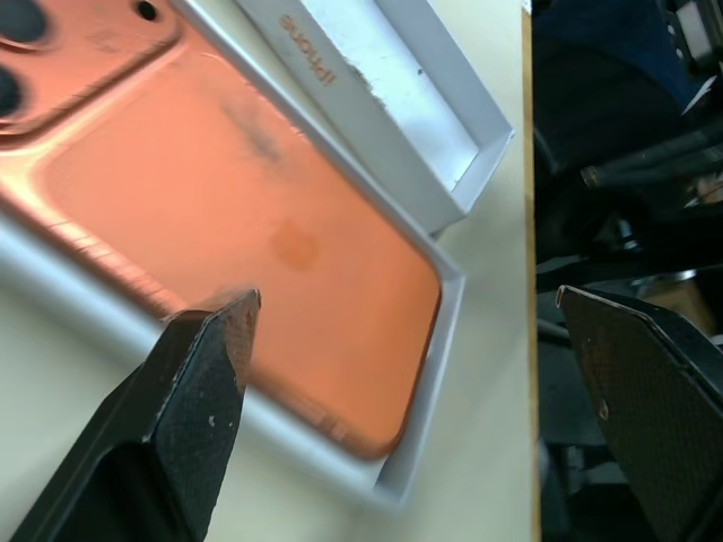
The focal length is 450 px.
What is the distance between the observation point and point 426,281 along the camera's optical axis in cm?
19.7

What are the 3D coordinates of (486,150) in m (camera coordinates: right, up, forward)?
(0.080, 0.078, 0.282)

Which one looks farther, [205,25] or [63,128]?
[205,25]

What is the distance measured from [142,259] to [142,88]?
54mm

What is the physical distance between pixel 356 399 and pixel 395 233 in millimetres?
76

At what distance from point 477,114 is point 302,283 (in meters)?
0.192

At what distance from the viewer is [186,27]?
14.8cm

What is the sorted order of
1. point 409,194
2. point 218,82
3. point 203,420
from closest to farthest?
1. point 203,420
2. point 218,82
3. point 409,194

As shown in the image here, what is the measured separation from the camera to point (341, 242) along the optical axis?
0.169 metres

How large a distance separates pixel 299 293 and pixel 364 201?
57 mm

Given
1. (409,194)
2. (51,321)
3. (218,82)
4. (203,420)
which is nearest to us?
(203,420)

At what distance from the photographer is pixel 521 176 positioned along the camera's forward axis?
0.976ft

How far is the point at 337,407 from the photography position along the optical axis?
142mm

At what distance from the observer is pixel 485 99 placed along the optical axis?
0.903ft

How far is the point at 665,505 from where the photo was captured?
0.221 feet

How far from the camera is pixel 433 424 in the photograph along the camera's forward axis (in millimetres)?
174

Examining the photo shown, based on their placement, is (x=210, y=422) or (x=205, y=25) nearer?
(x=210, y=422)

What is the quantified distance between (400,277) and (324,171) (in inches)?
2.09

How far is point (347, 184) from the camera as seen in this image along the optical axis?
0.595ft

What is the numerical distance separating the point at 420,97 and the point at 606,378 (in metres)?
0.224

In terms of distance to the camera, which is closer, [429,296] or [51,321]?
[51,321]

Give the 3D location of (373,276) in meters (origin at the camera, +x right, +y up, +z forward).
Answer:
(0.005, -0.001, 0.175)

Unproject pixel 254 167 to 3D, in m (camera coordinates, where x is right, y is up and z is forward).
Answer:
(-0.036, 0.036, 0.151)
